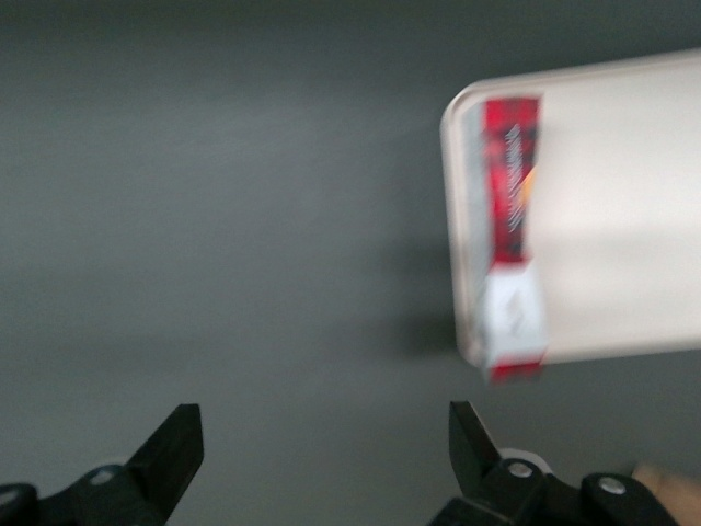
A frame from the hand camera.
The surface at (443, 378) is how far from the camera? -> roughly 44.7 cm
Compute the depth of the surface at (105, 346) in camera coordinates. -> roughly 45.2 cm
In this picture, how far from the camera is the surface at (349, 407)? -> roughly 45.6 cm
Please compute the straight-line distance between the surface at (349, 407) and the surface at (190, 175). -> roughly 28.9 cm
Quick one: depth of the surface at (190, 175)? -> roughly 41.5 cm
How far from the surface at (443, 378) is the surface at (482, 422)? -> roughly 6.6 cm
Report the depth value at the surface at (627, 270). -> roughly 42.0 cm
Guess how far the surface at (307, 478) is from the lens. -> roughly 47.2 cm
